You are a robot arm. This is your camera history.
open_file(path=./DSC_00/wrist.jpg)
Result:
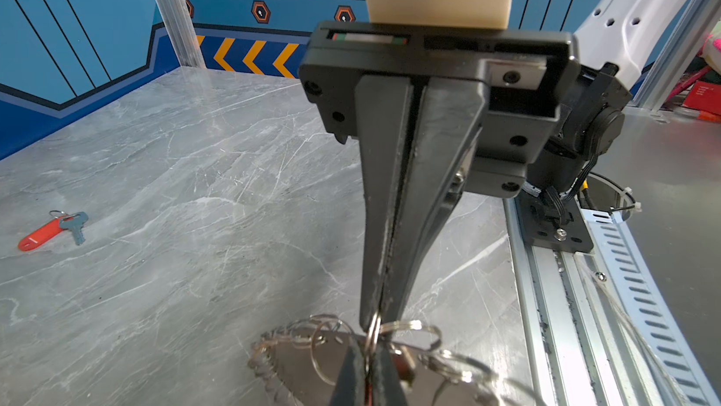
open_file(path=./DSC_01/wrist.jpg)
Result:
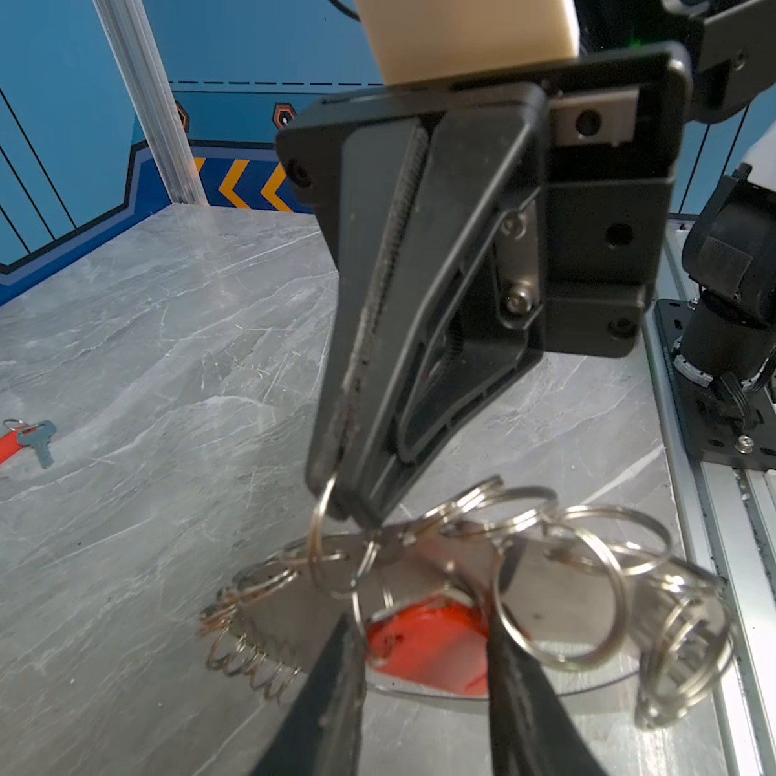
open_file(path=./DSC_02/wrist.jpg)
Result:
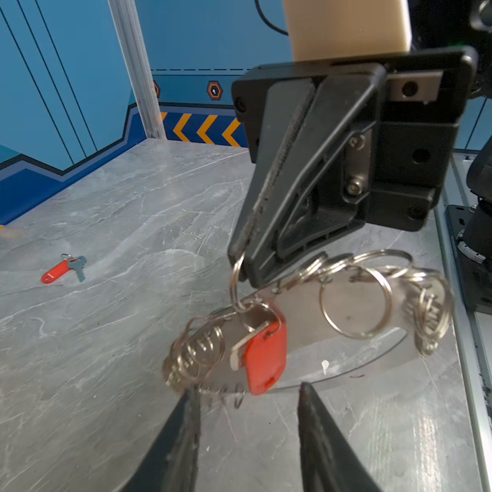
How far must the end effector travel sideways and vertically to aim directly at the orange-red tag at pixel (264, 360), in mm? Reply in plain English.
Move 7 mm right and 1 mm up to align with the orange-red tag at pixel (264, 360).
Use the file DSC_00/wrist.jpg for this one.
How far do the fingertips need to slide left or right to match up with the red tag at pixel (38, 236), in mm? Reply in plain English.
My estimate is 355 mm left.
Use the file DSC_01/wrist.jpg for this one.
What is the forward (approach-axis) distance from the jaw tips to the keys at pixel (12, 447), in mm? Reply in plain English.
227 mm ahead.
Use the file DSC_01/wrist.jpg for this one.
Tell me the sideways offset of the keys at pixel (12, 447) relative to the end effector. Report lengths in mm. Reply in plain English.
Maybe 322 mm left.
